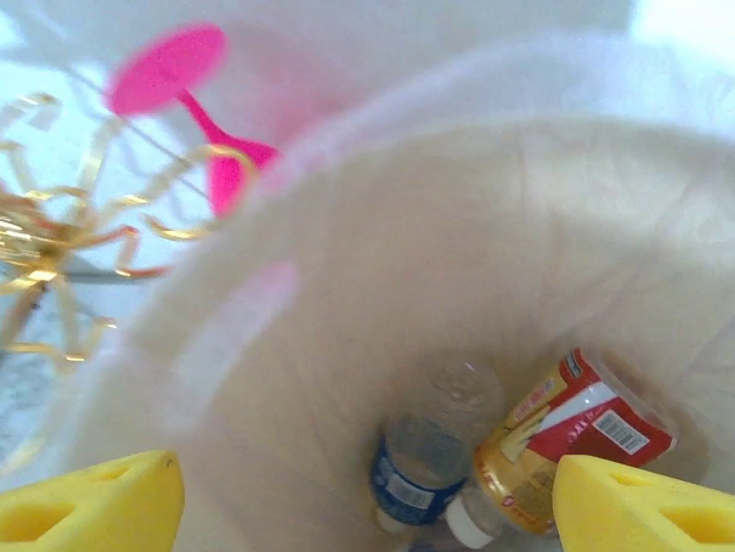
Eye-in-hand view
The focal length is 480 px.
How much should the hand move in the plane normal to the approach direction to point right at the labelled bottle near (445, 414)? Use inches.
The alignment correction needed for the labelled bottle near (445, 414) in the gripper's frame is 2.0 in right and 5.3 in down.
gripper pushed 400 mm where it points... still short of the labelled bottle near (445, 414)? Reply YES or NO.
NO
